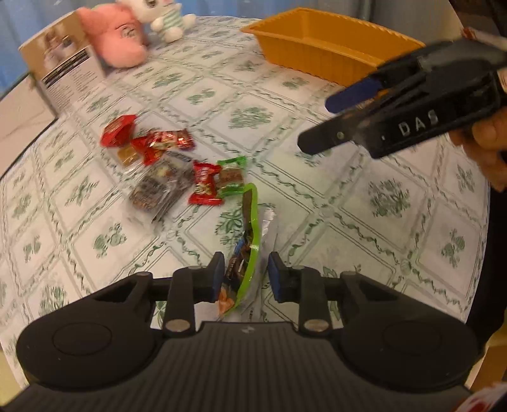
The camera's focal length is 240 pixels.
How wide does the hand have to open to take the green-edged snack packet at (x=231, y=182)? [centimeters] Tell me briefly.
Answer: Looks like 2.2 centimetres.
